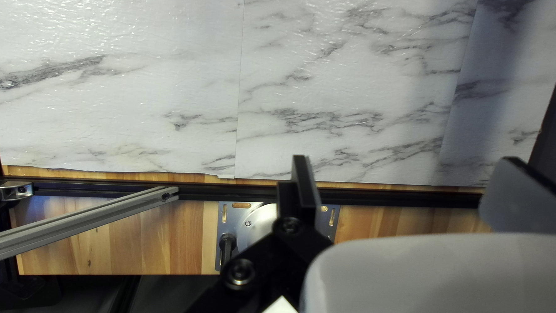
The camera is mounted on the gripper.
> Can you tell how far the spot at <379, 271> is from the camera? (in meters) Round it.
0.07 meters
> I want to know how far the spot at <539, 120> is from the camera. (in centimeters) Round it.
53 centimeters
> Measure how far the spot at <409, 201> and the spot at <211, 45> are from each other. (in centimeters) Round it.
38 centimeters
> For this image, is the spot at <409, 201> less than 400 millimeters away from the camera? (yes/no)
no
